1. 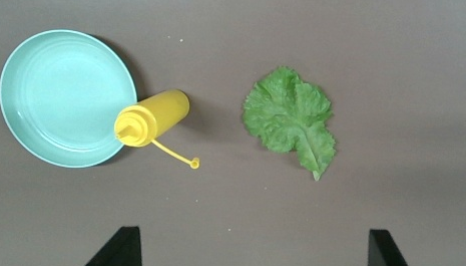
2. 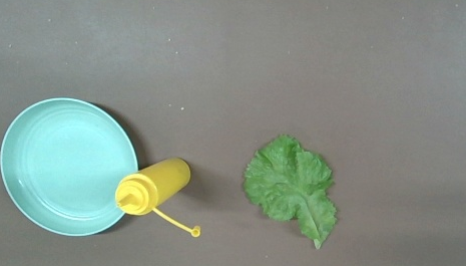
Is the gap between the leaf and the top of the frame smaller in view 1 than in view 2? yes
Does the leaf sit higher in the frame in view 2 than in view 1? no
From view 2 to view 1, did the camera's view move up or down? down
